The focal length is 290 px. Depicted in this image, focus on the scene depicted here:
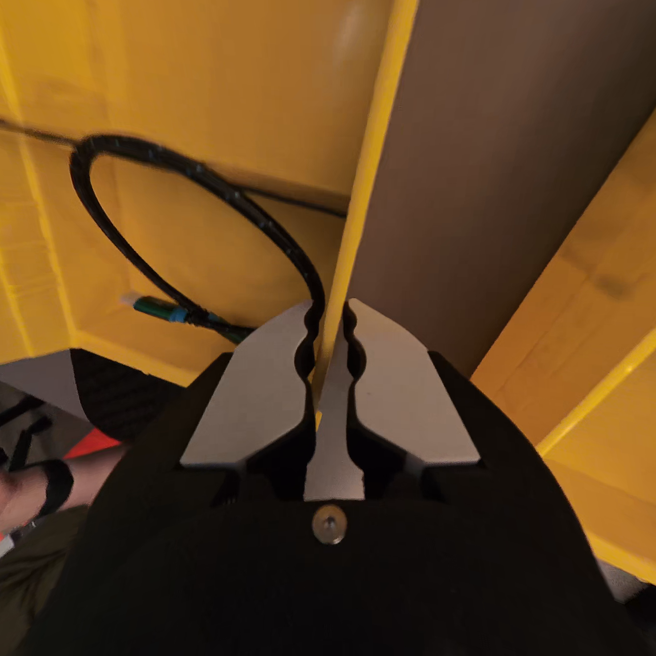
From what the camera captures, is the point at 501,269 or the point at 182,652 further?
the point at 501,269

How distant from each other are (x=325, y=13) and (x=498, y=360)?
20.1 cm

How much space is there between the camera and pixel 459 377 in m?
0.086

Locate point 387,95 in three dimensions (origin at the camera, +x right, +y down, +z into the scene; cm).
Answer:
(1.5, -6.0, 7.4)

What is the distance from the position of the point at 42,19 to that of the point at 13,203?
0.090m

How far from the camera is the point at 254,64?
6.06 inches

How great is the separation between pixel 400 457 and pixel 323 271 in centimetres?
14.4

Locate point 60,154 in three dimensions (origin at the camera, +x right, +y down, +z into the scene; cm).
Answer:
(-15.0, -9.8, 16.6)

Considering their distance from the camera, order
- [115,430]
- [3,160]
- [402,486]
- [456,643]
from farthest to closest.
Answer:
[115,430] > [3,160] > [402,486] > [456,643]

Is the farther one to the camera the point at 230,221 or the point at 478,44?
the point at 230,221

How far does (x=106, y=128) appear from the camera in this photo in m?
0.176

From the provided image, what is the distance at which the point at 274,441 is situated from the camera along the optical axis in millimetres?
69

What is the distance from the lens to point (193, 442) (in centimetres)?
6.9

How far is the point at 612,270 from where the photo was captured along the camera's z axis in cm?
10.2

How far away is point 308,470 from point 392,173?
27.6 cm

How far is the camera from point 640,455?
0.195 metres

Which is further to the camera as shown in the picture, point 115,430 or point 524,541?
point 115,430

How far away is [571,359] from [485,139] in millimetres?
116

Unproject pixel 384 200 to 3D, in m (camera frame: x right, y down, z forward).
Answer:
(0.034, -0.076, 0.172)

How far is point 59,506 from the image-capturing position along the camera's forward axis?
0.382 metres

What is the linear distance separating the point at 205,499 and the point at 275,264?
6.42 inches

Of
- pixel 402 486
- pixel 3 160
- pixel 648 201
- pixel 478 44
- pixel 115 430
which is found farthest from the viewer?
pixel 115 430

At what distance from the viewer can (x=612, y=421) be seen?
0.625 ft
